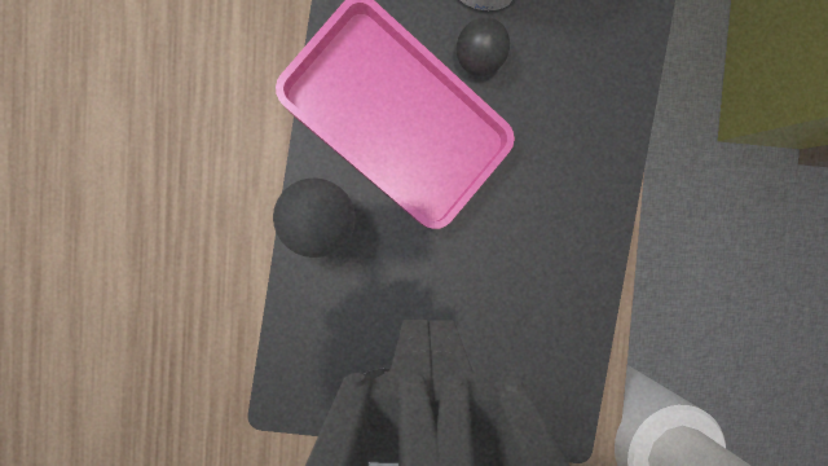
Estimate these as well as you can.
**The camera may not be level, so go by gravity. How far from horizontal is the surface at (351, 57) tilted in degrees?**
0

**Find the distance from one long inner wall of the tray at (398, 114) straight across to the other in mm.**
91

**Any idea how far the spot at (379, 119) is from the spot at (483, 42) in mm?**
93

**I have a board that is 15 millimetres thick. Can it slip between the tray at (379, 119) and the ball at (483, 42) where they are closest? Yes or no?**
No

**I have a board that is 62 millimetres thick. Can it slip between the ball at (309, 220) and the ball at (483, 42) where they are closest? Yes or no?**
Yes

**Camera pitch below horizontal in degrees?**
84

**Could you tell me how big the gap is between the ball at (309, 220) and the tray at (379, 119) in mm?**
19

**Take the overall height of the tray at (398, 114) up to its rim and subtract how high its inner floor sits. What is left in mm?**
15

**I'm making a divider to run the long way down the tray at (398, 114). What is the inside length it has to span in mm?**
153

